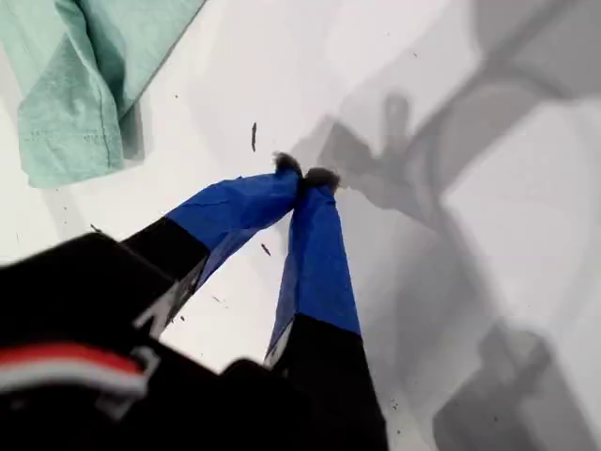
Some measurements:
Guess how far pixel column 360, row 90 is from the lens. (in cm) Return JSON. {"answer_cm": 15.9}
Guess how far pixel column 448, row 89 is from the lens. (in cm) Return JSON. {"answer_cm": 14.4}
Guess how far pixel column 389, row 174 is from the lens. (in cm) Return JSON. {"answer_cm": 16.3}
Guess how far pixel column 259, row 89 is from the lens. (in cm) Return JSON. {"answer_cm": 18.2}
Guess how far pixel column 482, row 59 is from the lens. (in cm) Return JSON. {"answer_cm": 13.6}
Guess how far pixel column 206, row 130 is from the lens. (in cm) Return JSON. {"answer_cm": 20.5}
